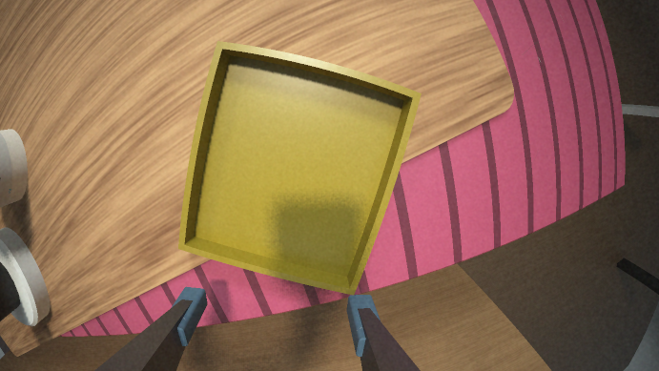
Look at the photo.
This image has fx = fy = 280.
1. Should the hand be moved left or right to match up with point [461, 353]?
right
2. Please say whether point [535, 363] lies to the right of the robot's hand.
Yes.
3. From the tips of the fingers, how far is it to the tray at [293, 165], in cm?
6
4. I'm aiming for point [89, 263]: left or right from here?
left
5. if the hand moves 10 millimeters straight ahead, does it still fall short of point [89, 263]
Yes.
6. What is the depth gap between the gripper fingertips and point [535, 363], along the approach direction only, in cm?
9
